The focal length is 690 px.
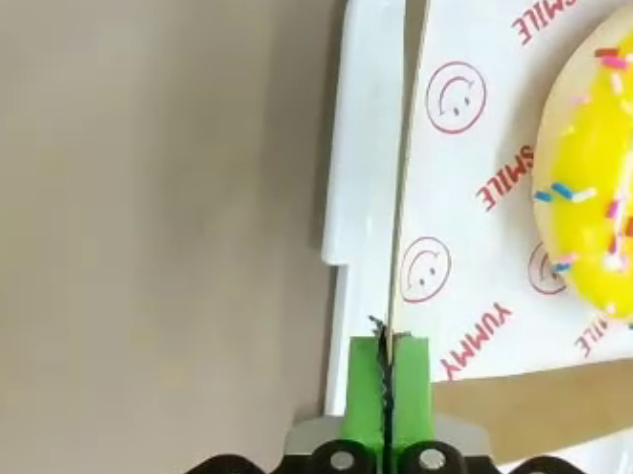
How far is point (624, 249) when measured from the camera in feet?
0.53

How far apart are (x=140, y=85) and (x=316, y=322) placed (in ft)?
0.58

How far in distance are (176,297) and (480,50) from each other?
0.26m

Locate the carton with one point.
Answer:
(586,404)

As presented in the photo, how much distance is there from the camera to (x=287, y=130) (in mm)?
389

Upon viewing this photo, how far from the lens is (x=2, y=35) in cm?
31.9

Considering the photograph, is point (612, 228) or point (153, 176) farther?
point (153, 176)

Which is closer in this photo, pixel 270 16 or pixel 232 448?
pixel 270 16

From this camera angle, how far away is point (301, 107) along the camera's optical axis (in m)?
0.39

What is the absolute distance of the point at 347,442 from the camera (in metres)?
0.12

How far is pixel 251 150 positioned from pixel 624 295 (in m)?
0.25

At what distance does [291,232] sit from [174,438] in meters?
0.14

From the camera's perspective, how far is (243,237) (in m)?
0.39

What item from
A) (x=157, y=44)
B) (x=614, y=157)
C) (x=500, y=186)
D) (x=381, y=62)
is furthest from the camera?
(x=381, y=62)

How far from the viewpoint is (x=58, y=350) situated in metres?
0.36

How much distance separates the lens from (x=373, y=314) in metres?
0.43

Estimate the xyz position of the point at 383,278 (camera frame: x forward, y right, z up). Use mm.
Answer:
(425, 41, -26)

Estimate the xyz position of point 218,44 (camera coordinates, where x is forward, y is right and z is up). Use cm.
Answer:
(36.3, -5.4, 10.3)
